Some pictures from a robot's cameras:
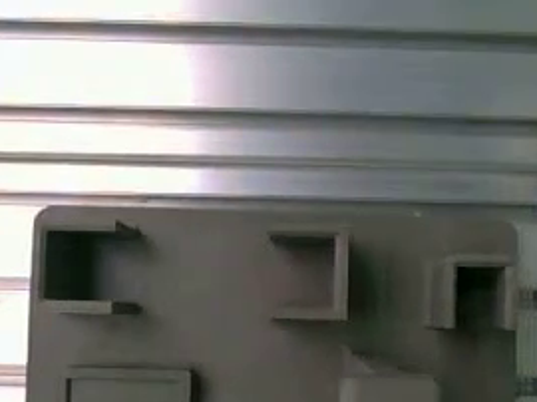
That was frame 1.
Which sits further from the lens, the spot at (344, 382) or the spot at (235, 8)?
the spot at (235, 8)
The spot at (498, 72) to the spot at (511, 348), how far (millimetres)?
128 millimeters
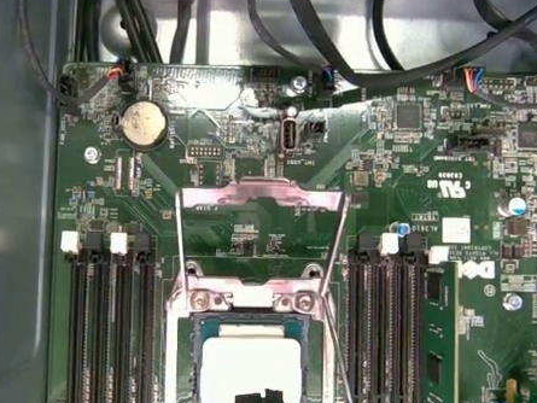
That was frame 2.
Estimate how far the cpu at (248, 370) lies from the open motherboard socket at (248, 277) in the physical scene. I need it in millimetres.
41 millimeters
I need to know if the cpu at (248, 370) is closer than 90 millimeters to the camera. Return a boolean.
false
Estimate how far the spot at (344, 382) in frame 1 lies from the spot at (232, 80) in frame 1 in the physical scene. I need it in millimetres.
193 millimeters
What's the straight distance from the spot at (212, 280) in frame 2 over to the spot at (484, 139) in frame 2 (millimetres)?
138 millimeters
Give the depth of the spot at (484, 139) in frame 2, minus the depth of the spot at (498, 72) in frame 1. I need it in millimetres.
-142 millimeters
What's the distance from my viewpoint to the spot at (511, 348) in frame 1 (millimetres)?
345 millimeters
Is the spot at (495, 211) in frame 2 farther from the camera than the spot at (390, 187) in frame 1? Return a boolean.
false
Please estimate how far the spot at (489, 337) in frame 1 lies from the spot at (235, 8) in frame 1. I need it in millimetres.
191 millimeters
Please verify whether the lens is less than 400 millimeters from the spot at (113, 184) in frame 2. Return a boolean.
true
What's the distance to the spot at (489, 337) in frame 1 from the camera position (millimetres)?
346 millimeters
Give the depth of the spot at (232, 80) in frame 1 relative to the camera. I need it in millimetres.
373 millimeters
